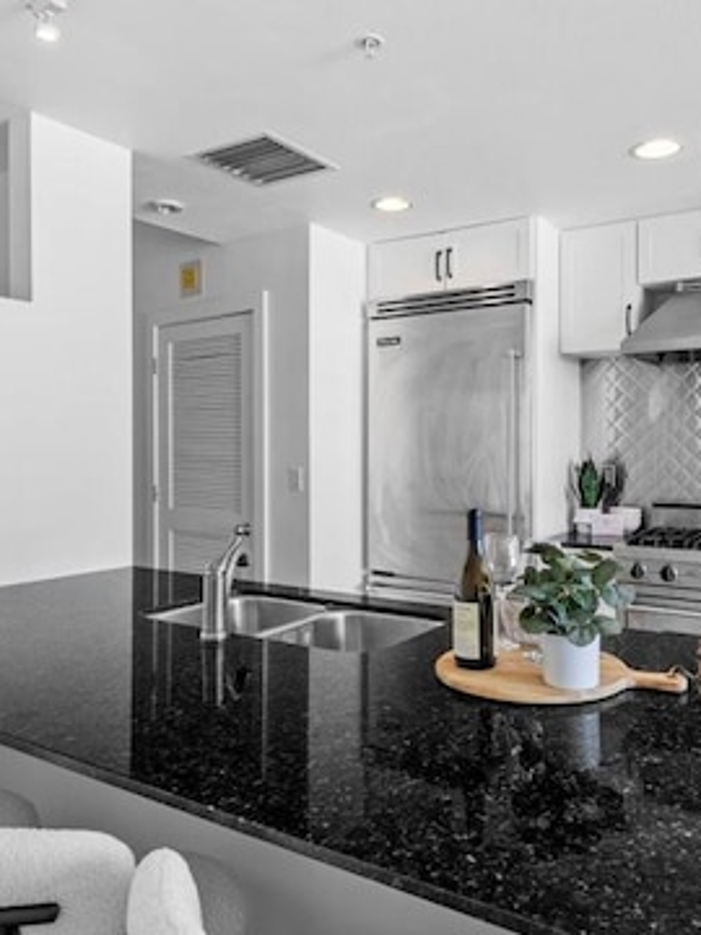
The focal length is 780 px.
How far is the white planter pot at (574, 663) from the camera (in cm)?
133.0
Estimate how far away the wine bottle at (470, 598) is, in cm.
146.5
